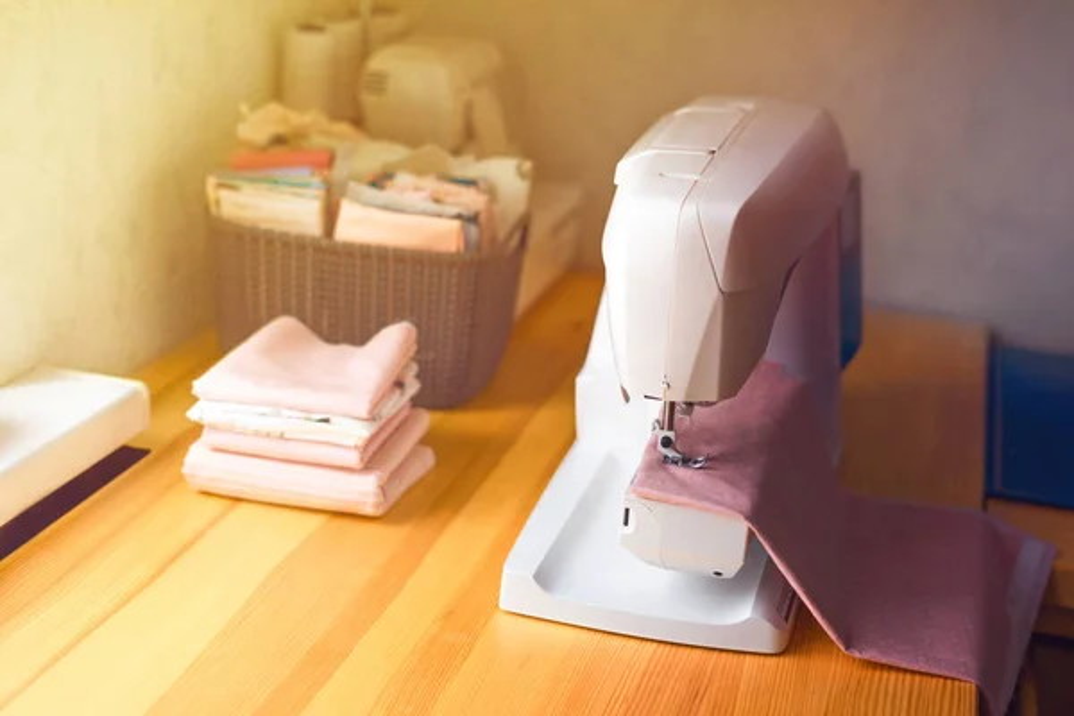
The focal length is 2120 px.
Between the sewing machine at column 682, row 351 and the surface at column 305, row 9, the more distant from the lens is the surface at column 305, row 9.
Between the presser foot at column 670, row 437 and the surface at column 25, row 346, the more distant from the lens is the surface at column 25, row 346.
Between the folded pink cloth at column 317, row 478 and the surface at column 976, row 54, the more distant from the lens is the surface at column 976, row 54.
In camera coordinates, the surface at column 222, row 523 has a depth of 4.6 feet.
